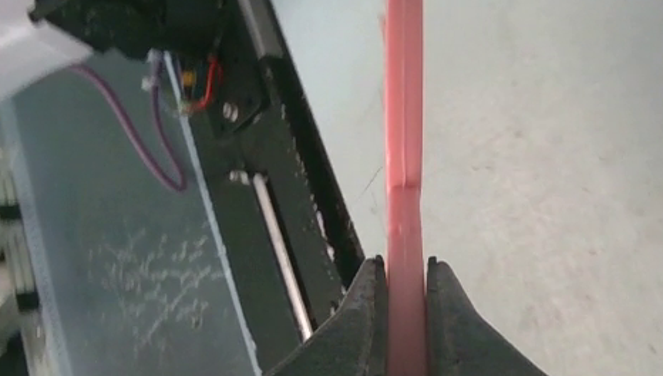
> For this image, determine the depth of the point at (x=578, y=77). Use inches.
13.2 inches.
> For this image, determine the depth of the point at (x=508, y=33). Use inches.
14.4 inches.
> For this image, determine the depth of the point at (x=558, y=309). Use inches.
13.5 inches.
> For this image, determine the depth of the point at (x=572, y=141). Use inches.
13.3 inches.
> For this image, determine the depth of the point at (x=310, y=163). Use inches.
19.8 inches.
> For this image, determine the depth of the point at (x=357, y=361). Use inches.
3.4 inches.
